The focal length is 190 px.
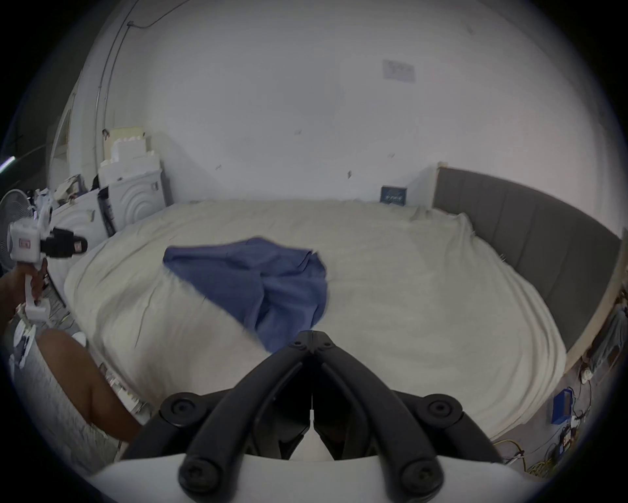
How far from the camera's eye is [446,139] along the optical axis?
891mm

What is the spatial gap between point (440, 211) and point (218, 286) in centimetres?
102.6

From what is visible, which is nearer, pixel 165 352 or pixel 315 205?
pixel 165 352

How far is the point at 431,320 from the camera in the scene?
0.995ft

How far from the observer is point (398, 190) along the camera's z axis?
1126 mm

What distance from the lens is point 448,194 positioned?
0.812m

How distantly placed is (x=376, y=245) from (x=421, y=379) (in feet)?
1.390

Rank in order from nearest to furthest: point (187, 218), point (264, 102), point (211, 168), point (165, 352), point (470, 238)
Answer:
point (165, 352), point (470, 238), point (187, 218), point (264, 102), point (211, 168)

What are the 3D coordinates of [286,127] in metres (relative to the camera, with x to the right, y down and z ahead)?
(-0.183, -0.819, 1.040)

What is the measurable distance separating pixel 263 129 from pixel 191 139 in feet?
2.205

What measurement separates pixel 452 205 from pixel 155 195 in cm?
211.2

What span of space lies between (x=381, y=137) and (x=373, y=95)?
29.9 cm

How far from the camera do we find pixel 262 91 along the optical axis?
0.925 m

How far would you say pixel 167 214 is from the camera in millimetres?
970

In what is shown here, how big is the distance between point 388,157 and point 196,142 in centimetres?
146.1

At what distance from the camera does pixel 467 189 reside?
64.2 centimetres

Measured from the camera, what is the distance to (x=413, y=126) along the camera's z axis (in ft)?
2.985

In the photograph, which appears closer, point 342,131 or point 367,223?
point 367,223

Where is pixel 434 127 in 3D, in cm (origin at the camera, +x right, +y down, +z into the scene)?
(80.0, -82.3, 87.6)

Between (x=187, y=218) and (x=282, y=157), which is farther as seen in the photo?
(x=282, y=157)

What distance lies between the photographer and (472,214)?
0.601 m

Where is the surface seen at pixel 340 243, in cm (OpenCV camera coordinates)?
(8.5, -2.4, 58.3)

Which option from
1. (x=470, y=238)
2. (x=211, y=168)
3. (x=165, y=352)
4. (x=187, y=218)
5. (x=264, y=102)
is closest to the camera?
(x=165, y=352)
